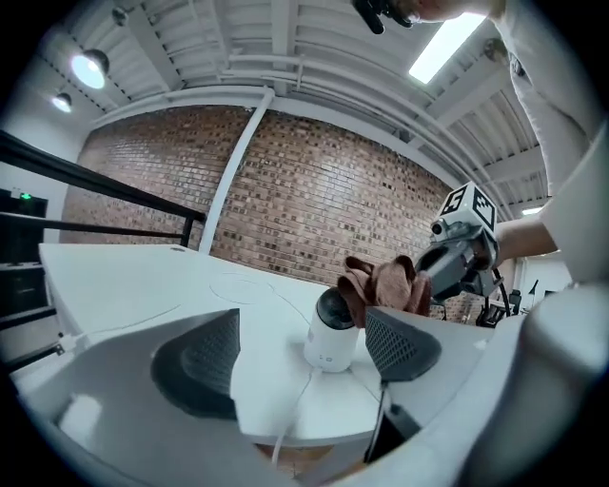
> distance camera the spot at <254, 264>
1.27 meters
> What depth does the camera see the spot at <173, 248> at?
0.50 meters
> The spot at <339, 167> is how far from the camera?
1.38 meters
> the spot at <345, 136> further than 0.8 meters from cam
Yep
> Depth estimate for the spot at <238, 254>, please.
1.25 meters
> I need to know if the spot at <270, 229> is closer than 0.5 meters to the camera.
Nope
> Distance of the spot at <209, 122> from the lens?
1.24 meters
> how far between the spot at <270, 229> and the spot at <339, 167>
0.94 meters
